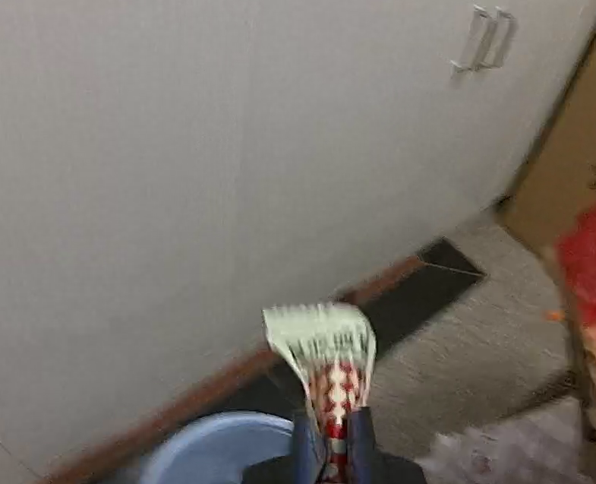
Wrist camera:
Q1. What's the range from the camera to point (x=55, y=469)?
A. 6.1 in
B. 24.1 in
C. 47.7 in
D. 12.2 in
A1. B.

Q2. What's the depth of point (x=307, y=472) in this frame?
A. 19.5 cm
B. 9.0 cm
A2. B.

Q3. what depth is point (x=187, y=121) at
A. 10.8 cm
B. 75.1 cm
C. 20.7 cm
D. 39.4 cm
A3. D.

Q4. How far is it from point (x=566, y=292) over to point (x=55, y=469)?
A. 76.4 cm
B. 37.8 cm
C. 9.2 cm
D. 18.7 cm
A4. A.

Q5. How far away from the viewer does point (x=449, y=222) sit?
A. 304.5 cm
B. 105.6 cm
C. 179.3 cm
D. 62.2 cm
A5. B.

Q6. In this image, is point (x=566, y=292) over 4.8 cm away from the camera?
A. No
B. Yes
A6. B.

